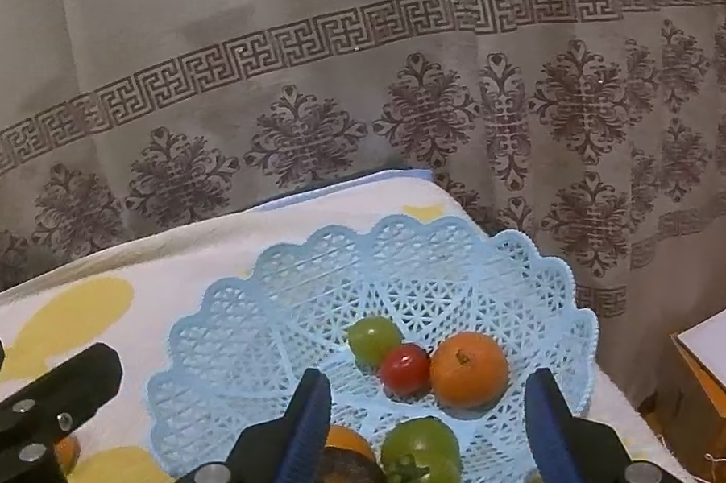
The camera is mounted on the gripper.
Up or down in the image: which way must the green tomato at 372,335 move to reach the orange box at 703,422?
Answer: down
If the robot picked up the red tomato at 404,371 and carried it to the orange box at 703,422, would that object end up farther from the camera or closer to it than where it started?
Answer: farther
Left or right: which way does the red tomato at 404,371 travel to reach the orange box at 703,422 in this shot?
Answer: right
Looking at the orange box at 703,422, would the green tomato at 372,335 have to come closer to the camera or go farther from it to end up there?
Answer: farther
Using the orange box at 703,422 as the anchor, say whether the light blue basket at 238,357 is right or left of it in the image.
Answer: left
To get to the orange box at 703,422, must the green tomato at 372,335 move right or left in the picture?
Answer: right
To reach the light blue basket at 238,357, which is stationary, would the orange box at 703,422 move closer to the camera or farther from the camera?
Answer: closer
